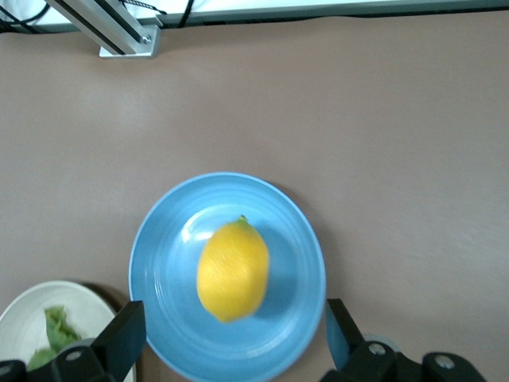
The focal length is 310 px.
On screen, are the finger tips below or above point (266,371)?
The finger tips appear above point (266,371) in the photo.
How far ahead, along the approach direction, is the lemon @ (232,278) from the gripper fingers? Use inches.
The lemon @ (232,278) lies ahead of the gripper tips, along the gripper axis, by 3.3 in.
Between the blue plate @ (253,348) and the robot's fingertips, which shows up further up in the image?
In the image, the robot's fingertips appear further up.
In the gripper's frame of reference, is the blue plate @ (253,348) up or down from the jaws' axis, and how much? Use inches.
For the arm to point straight at the blue plate @ (253,348), its up/down shift in the gripper frame is 3.9 in down.
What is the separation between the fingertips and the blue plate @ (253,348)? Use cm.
Straight-line range from the fingertips to the blue plate @ (253,348): 14.9 cm.
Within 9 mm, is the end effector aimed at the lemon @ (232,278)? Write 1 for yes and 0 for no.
0
